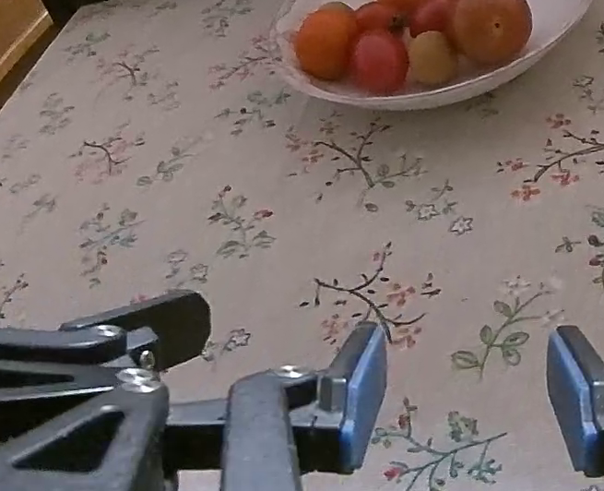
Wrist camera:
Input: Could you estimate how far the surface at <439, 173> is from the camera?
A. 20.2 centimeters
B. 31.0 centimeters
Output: B.
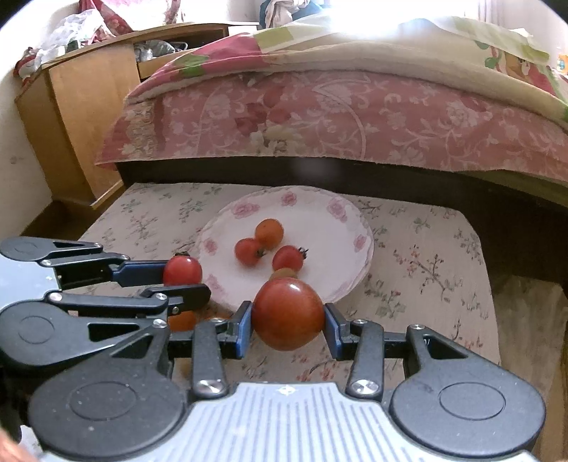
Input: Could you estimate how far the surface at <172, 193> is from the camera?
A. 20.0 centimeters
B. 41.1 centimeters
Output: B.
